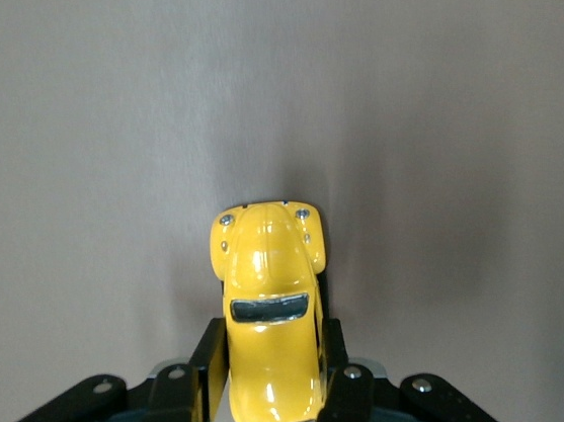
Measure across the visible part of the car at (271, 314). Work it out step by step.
Actual span: about 3.7 cm
Edges: (225, 320), (322, 308)
Span in pixels = sqrt((322 - 225)^2 + (320 - 308)^2) = 98 px
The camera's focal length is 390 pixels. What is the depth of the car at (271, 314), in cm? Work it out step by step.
Distance from the camera = focal length * actual span / span in pixels = 390 * 3.7 / 98 = 14.7 cm
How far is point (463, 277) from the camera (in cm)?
17.7
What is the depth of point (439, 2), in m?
0.167
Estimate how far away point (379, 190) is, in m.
0.173
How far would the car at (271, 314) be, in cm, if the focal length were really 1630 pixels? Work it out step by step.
Distance from the camera = focal length * actual span / span in pixels = 1630 * 3.7 / 98 = 61.5 cm
